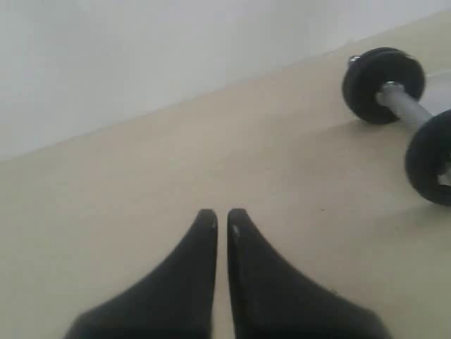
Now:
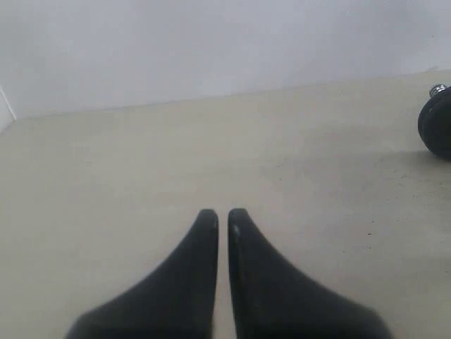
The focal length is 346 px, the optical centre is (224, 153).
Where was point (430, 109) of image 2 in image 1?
[350, 80]
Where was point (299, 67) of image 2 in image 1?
[227, 66]
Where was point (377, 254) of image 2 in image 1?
[332, 230]
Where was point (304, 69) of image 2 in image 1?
[232, 67]
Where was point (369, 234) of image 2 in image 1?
[321, 212]
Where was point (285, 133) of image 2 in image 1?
[226, 134]
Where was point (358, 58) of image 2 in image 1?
[280, 46]
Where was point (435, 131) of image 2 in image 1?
[360, 99]
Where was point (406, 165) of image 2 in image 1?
[343, 137]
